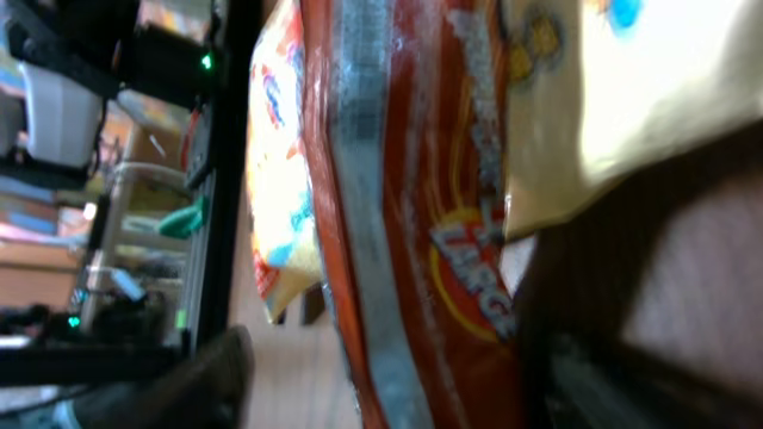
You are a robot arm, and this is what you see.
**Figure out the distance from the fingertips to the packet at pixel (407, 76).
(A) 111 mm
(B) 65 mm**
(B)

